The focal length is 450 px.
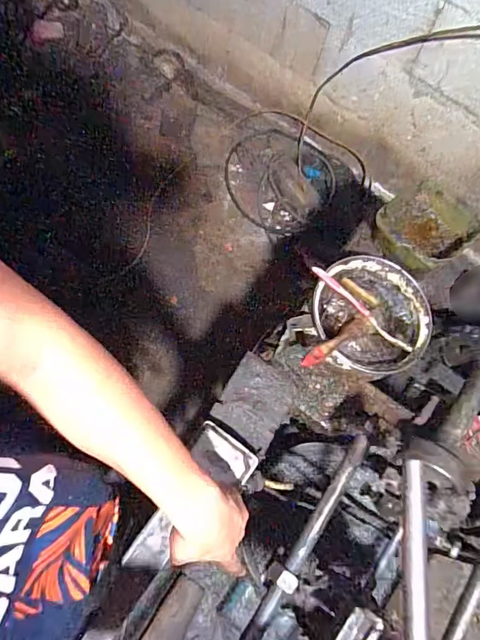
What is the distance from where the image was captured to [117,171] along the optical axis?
5.365ft

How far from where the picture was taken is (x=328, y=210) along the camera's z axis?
1.528 m

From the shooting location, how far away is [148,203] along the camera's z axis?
1.611m

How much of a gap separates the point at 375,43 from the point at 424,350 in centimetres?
95.6

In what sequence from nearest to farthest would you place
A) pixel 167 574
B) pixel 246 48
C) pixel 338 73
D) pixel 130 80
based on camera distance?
pixel 167 574, pixel 338 73, pixel 246 48, pixel 130 80

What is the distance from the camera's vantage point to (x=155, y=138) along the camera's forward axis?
1.657m

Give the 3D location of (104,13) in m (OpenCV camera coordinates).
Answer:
(-0.548, -1.234, 1.811)

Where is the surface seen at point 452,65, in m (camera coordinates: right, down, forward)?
(0.533, -0.639, 1.128)

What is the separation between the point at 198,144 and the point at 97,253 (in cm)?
56.4

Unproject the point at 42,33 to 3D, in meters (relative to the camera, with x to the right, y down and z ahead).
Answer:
(-0.769, -1.114, 1.750)

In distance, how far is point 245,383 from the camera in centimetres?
65.6

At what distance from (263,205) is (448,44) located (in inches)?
27.63

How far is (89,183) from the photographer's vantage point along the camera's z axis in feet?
5.175

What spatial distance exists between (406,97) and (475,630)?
1.253m

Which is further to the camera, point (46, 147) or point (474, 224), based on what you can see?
point (46, 147)

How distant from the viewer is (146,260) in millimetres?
1493

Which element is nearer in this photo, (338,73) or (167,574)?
(167,574)

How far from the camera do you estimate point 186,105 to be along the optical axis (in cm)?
168.3

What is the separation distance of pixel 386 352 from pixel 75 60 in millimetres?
1774

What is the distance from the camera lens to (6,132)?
1482 mm

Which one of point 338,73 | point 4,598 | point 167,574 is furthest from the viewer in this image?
point 338,73

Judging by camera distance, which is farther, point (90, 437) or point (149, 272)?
point (149, 272)

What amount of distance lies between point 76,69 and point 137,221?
74.1 cm
